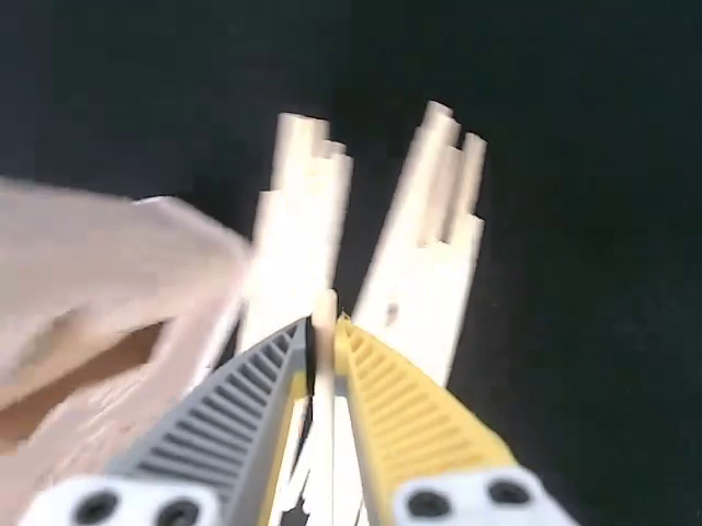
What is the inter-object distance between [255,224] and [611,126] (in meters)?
0.17

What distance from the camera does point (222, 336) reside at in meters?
0.25

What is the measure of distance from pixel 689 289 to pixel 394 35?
0.554ft

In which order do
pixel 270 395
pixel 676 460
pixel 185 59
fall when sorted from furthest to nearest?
pixel 185 59 → pixel 676 460 → pixel 270 395

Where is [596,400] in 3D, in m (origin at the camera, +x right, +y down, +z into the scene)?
(0.111, 0.062, 0.217)

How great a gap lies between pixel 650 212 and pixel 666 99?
0.05 meters

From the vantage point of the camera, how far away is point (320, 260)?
0.24 m

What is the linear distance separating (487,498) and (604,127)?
0.19m

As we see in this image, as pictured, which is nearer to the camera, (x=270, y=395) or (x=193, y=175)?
(x=270, y=395)

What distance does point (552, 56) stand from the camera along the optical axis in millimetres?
217

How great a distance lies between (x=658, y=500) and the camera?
0.693 ft

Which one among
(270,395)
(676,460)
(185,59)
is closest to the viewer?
(270,395)

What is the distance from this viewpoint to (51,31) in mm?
279

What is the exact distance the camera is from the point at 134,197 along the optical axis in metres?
0.27

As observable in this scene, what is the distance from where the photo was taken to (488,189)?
226 millimetres

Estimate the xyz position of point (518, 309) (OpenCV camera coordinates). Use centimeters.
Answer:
(8.0, 2.4, 22.4)

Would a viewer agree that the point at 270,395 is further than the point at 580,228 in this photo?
No

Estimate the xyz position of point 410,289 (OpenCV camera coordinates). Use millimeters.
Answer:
(34, 15, 234)

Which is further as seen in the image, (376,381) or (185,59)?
(185,59)

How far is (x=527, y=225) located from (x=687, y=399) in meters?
0.10

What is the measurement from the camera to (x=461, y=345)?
23.0cm

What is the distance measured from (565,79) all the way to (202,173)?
0.581 feet

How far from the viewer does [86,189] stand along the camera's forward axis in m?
0.28
